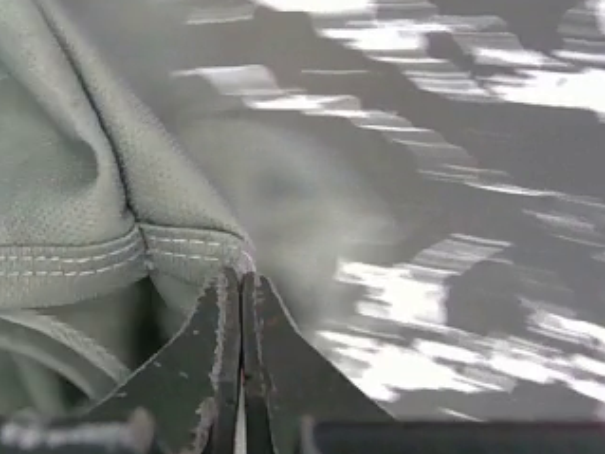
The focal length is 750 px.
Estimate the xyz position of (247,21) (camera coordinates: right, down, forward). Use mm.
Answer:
(-19, -70, 252)

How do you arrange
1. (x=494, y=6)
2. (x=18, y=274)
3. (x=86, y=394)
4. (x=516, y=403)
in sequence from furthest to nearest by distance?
(x=516, y=403), (x=494, y=6), (x=86, y=394), (x=18, y=274)

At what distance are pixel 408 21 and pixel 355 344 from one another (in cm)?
13.3

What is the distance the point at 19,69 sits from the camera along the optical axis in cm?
18.1

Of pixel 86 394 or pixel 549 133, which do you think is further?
pixel 549 133

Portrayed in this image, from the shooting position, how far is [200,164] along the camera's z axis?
251 mm

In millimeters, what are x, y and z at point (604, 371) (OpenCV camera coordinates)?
(169, 81, 434)

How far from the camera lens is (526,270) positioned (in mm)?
373

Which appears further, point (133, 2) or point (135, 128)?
point (133, 2)

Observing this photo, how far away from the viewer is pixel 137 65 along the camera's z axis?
9.10 inches

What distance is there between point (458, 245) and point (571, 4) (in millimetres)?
128

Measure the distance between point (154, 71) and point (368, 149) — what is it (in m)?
0.10

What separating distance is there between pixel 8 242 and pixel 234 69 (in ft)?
0.35

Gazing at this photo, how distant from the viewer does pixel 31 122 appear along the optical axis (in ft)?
0.61

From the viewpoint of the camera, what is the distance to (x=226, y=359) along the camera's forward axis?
10.0 centimetres

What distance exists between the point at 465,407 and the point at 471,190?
106mm

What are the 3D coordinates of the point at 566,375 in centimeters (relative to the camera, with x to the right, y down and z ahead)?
(14.0, 7.9, 41.2)

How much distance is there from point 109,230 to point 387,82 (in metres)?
0.15

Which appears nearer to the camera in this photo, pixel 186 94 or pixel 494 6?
pixel 186 94

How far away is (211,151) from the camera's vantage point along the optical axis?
25.3cm

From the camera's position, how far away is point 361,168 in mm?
296

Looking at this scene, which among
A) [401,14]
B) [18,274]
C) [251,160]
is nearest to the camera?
[18,274]

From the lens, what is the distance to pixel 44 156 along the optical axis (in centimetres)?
18.5
